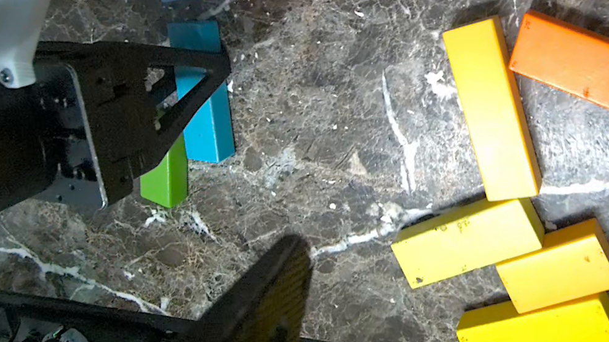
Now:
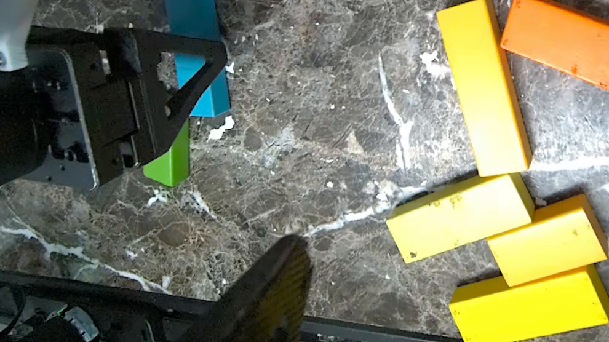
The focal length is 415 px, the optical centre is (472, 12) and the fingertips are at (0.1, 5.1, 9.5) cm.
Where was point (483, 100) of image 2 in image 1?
[490, 121]
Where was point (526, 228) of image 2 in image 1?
[537, 254]
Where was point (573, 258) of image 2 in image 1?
[585, 285]
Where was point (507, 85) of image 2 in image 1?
[515, 106]
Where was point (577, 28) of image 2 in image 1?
[588, 50]
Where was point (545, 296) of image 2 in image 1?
[556, 323]
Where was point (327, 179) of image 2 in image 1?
[330, 200]
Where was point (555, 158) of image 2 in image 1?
[565, 181]
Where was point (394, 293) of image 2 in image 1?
[399, 317]
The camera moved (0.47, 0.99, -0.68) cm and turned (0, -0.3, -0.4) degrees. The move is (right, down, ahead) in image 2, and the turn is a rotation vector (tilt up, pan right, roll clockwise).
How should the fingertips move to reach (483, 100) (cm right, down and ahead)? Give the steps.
Same point in image 1: (490, 121)
Lens distortion: small
Without the rotation = (490, 121) rotated by (0, 0.3, 0.4) degrees = (491, 121)
Parallax in y = 121 - 100 = 21 px
Pixels from centre = 121 - 12 = 109 px
Depth = (focal length * move down - pixels from centre * move ahead) / parallax = (415 * 0.99 - 109 * (-0.68)) / 21 = (410.85 - (-74.12)) / 21 = 484.97 / 21 = 23.1 cm
Right of the camera ≈ 0.6 cm
Down from the camera ≈ 4.5 cm
From the fingertips = (right, down, depth) - fingertips = (0.6, 4.5, 23.1) - (0.1, 5.1, 9.5) = (0.5, -0.6, 13.6) cm
Between the fingers? no
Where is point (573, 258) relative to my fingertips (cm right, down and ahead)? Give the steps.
Same point in image 1: (585, 285)
Lens distortion: small
Without the rotation = (585, 285) rotated by (0, 0.3, 0.4) degrees = (585, 286)
Parallax in y = 286 - 258 = 28 px
Pixels from centre = 286 - 12 = 274 px
Depth = (focal length * move down - pixels from centre * move ahead) / parallax = (415 * 0.99 - 274 * (-0.68)) / 28 = (410.85 - (-186.32)) / 28 = 597.17 / 28 = 21.3 cm
Right of the camera ≈ 5.2 cm
Down from the camera ≈ 11.8 cm
From the fingertips = (right, down, depth) - fingertips = (5.2, 11.8, 21.3) - (0.1, 5.1, 9.5) = (5.1, 6.7, 11.8) cm
Between the fingers? no
